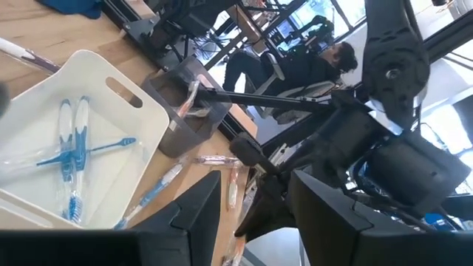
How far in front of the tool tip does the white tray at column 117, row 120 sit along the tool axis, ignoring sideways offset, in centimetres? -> 24.3 centimetres
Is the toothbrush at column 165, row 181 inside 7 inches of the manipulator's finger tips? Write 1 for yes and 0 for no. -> 0
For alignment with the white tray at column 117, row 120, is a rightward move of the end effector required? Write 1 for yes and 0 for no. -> 0
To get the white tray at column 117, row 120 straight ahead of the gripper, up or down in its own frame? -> down
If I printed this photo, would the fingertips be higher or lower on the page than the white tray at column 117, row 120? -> lower
